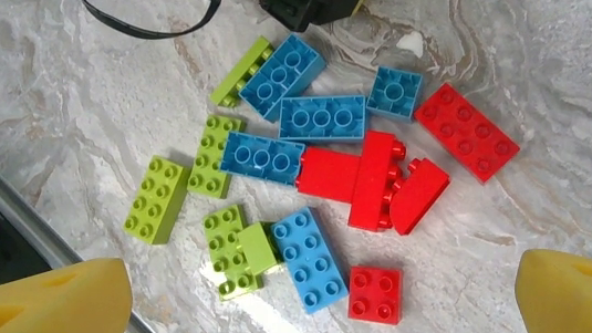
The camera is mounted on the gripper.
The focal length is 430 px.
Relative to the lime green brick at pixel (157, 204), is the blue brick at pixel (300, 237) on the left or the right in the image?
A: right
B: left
A: right
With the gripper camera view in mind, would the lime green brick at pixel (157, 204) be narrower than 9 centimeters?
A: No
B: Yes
B: Yes
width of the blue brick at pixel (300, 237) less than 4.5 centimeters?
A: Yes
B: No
A: Yes
